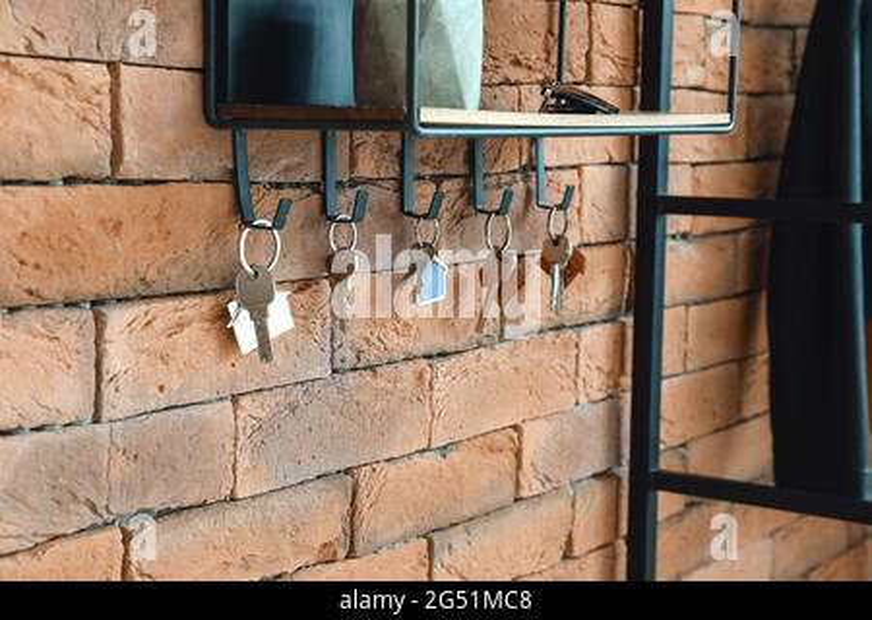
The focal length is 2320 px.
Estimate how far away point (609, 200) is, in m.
1.794
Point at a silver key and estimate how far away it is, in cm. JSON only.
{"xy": [258, 307], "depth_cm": 141.5}
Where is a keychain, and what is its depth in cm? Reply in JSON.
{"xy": [260, 301], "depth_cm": 141.3}
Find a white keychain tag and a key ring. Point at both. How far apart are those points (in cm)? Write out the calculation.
White keychain tag: pixel (274, 320), depth ≈ 142.6 cm
Key ring: pixel (245, 243), depth ≈ 144.7 cm
Offset in the image plane ≈ 5.2 cm
Depth offset = 144.7 − 142.6 = 2.1 cm
Total distance = √(offset in the image plane² + depth offset²) = √(5.2² + 2.1²) = 5.6 cm
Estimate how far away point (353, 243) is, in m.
1.497
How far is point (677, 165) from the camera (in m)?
1.866
